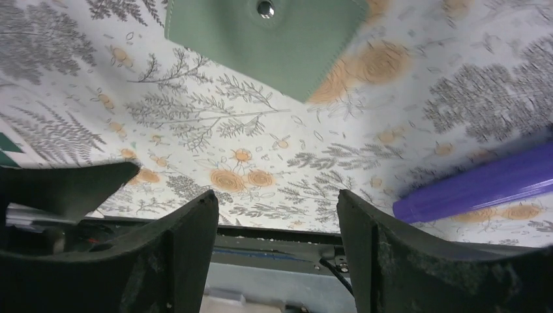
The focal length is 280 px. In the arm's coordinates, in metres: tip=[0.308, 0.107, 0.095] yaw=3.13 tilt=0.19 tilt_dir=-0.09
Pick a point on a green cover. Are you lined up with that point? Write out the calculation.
Green cover: pixel (283, 49)
Going straight down, the gripper lands at: (302, 89)
Offset right in the picture ~ -0.014 m
Offset up in the picture ~ 0.030 m
Picture right, in the arm's axes = (cos(yaw), sin(yaw)) = (cos(3.13), sin(3.13)) = (-1.000, 0.012)
Picture up, in the arm's axes = (-sin(yaw), cos(yaw)) = (-0.012, -1.000)
Move = offset right * picture right + offset up * picture up = -0.014 * (-1.000, 0.012) + 0.030 * (-0.012, -1.000) = (0.014, -0.030) m
Goal = tip + move = (0.308, 0.107) + (0.014, -0.030) = (0.322, 0.077) m
Distance to move = sqrt(0.014**2 + (-0.030)**2) = 0.033 m
Lined up (within 0.02 m)? 0.033 >= 0.02, so no
